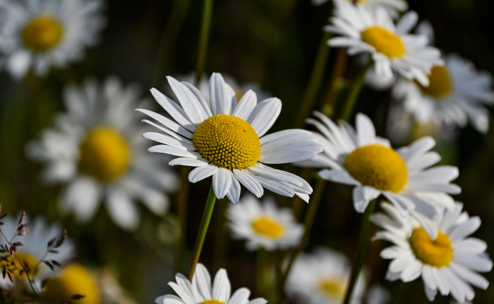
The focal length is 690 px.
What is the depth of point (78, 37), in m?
0.30
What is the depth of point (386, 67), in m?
0.21
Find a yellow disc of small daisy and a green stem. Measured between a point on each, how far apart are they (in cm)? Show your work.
Yellow disc of small daisy: at (227, 141), depth ≈ 16.2 cm
Green stem: at (201, 232), depth ≈ 16.1 cm
Gap across the image ≈ 2.2 cm
Depth gap = 16.2 - 16.1 = 0.1 cm
Straight-line distance = √(gap across the image² + depth gap²) = √(2.2² + 0.1²) = 2.2 cm
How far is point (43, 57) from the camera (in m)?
0.29
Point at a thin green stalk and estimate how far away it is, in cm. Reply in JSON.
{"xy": [306, 230], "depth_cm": 21.9}
